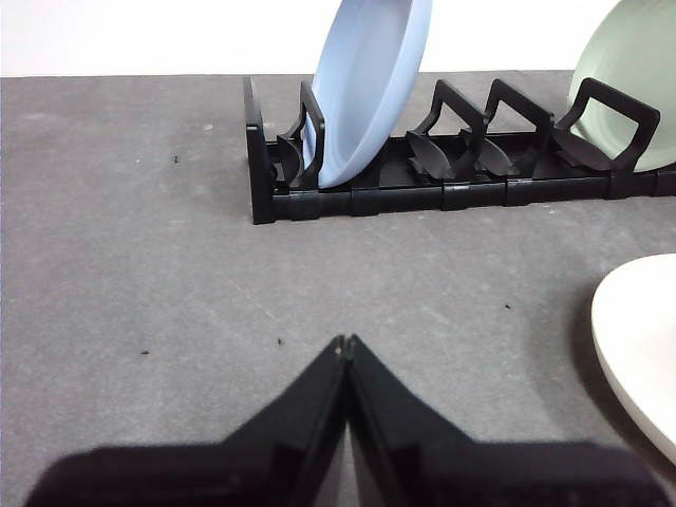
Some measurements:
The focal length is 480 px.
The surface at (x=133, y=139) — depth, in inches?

19.0 in

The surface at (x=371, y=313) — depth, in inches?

11.8 in

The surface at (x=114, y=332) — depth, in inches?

10.8 in

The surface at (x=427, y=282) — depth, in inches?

12.9 in

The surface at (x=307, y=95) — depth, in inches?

15.7 in

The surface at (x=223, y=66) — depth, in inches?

26.8 in

